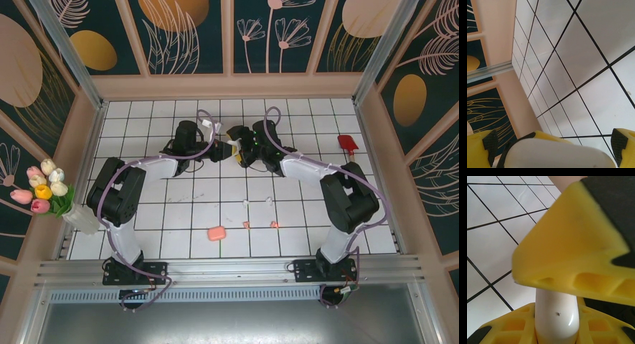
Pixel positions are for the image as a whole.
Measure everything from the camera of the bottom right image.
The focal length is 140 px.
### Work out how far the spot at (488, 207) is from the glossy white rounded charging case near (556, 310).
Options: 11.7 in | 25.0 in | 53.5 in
11.7 in

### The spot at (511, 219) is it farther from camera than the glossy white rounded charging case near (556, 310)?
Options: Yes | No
Yes

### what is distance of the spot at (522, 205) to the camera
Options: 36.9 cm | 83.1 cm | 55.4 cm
36.9 cm

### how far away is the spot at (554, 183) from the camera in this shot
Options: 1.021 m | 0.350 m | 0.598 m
0.598 m

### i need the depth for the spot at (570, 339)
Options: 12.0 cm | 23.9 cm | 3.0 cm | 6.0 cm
6.0 cm

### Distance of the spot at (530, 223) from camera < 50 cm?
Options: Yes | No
Yes

